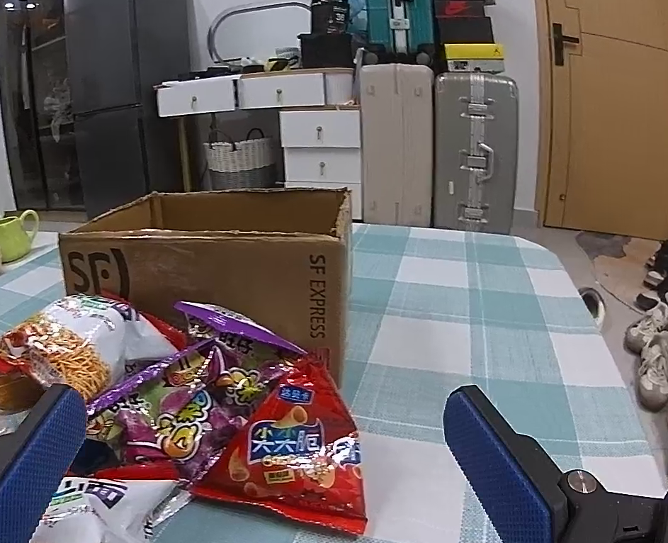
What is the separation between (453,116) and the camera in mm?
1764

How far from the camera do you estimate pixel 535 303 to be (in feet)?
1.411

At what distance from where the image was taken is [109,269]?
0.275 metres

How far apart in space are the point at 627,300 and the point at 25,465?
6.221 ft

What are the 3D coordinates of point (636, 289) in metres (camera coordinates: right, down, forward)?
(1.318, 0.076, 1.556)

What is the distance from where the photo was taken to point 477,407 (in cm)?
9.8

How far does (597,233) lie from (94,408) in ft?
8.750

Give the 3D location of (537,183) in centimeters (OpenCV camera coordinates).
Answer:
(114.4, -47.8, 221.5)

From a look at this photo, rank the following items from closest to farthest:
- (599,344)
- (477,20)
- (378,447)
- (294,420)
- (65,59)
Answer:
1. (294,420)
2. (378,447)
3. (599,344)
4. (477,20)
5. (65,59)

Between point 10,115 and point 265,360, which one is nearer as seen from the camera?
point 265,360

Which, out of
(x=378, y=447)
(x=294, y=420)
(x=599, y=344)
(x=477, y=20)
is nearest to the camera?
(x=294, y=420)

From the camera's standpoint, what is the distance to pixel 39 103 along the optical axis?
2.256 m

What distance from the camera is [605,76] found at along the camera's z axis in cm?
190.0

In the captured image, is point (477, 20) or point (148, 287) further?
point (477, 20)

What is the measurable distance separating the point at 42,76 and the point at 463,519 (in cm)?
309.2

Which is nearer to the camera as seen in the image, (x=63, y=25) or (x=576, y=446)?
(x=576, y=446)

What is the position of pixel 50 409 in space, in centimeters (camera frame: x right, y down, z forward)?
(-6.3, 3.2, 8.1)

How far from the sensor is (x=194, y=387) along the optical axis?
0.208m

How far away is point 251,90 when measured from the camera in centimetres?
193.3

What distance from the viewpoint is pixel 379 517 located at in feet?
0.681

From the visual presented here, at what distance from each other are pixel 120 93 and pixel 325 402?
233.7 centimetres

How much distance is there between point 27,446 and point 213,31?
262.5 centimetres

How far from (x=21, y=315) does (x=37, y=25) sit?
109.78 inches
